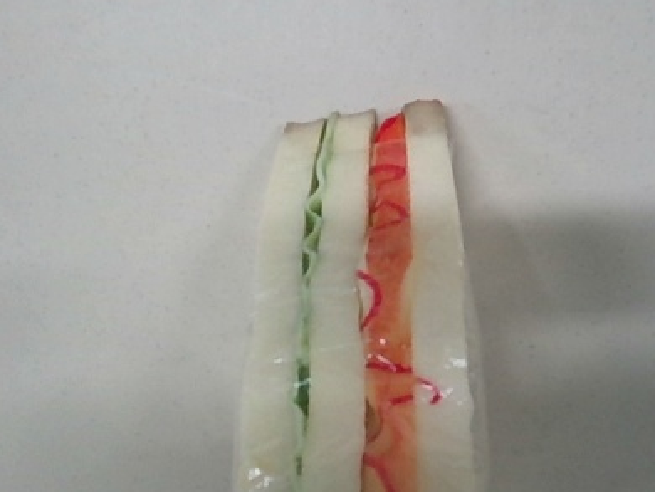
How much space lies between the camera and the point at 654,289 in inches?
7.44

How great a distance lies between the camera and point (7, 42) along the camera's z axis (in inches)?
8.11

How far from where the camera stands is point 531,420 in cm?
20.2

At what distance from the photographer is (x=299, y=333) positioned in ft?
0.459

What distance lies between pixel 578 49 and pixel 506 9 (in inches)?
0.90

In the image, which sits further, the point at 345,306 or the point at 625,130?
the point at 625,130

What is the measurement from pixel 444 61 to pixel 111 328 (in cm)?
13.4

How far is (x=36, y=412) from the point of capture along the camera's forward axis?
22.9 centimetres

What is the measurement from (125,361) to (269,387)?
0.335 ft

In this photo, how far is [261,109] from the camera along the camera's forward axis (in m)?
0.198

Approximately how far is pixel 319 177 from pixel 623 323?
104mm

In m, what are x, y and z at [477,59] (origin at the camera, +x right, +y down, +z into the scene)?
(0.042, -0.052, 0.186)

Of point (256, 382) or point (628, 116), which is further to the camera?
point (628, 116)

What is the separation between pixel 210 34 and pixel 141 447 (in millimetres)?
136

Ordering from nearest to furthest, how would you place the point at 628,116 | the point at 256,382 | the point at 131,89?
the point at 256,382, the point at 628,116, the point at 131,89

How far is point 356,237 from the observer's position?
6.05 inches

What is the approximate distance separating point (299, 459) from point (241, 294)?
9.1cm

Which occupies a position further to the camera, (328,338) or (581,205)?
(581,205)

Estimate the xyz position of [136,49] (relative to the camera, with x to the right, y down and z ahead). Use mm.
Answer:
(-54, -56, 200)

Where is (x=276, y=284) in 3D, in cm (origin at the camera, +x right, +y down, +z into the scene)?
(-1.1, 0.9, 15.1)

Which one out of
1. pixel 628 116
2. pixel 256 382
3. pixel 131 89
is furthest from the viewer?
pixel 131 89

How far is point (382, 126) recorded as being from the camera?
0.188 m

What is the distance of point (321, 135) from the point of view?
0.190 meters
